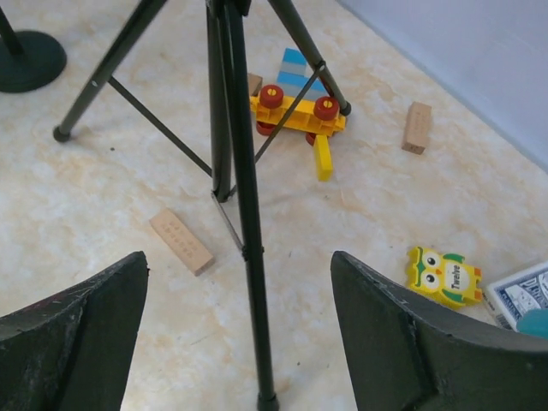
- Does the point at column 521, row 32 lie farther from the camera than the point at column 434, row 68? (Y/N)
= N.
- Does the point at column 50, row 156 lie farther from the camera than the point at column 52, row 39? (Y/N)
= N.
- Does the point at column 119, row 288 lie farther from the camera than the point at column 292, row 86? (Y/N)
= N.
